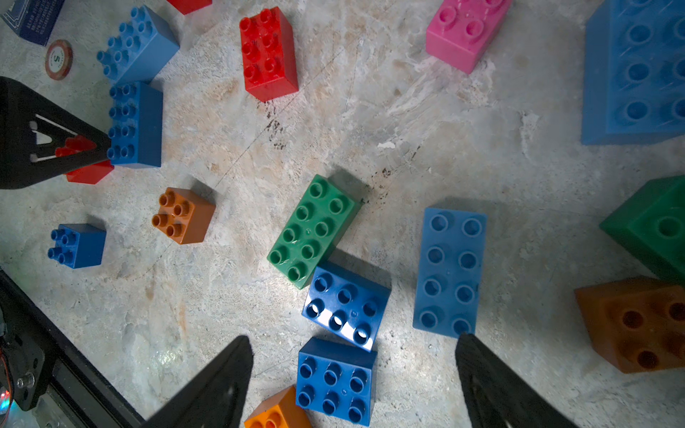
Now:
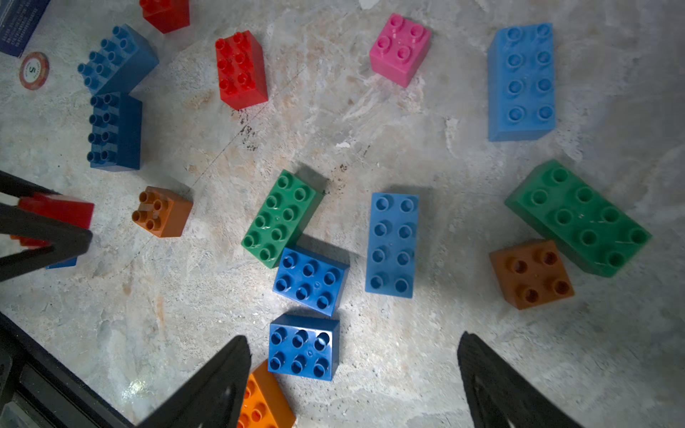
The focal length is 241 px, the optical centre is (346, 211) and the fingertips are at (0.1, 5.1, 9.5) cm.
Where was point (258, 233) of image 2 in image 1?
[287, 248]
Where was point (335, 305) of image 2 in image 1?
[374, 338]
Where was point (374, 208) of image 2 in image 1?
[429, 227]
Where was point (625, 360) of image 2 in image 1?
out of view
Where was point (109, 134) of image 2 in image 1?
[129, 129]
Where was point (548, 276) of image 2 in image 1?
[674, 335]
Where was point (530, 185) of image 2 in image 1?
[649, 208]
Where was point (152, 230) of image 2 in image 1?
[172, 237]
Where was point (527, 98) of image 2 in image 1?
[654, 88]
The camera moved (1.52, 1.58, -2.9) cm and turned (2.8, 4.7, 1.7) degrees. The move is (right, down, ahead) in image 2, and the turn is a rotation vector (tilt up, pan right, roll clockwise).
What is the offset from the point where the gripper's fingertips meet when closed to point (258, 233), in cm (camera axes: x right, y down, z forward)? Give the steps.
In image 1: (287, 248)
Lens distortion: small
Without the rotation = (287, 248) rotated by (-2.8, -4.7, -1.7) degrees = (266, 263)
Parallax in y = 263 - 233 = 30 px
Pixels from centre = 263 - 211 = 52 px
Depth = (focal length * move down - pixels from centre * move ahead) / parallax = (241 * 1.58 - 52 * (-2.9)) / 30 = (380.78 - (-150.8)) / 30 = 531.58 / 30 = 17.7 cm
Right of the camera = (x - centre x) * depth / focal length = (258 - 346) * 17.7 / 241 = -6.5 cm
Down from the camera = (y - centre y) * depth / focal length = (233 - 211) * 17.7 / 241 = 1.6 cm
Offset = (right, down, depth) - fingertips = (-6.5, 1.6, 17.7) - (0.1, 5.1, 9.5) = (-6.6, -3.5, 8.2) cm
Is that point where the fingertips would close? no
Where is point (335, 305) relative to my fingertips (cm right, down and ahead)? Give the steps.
In image 1: (374, 338)
Lens distortion: small
Without the rotation = (374, 338) rotated by (-2.8, -4.7, -1.7) degrees = (359, 352)
Parallax in y = 352 - 305 = 47 px
Pixels from centre = 352 - 211 = 141 px
Depth = (focal length * move down - pixels from centre * move ahead) / parallax = (241 * 1.58 - 141 * (-2.9)) / 47 = (380.78 - (-408.9)) / 47 = 789.68 / 47 = 16.8 cm
Right of the camera ≈ -0.8 cm
Down from the camera ≈ 6.1 cm
Offset = (right, down, depth) - fingertips = (-0.8, 6.1, 16.8) - (0.1, 5.1, 9.5) = (-0.9, 1.0, 7.3) cm
Is that point where the fingertips would close? no
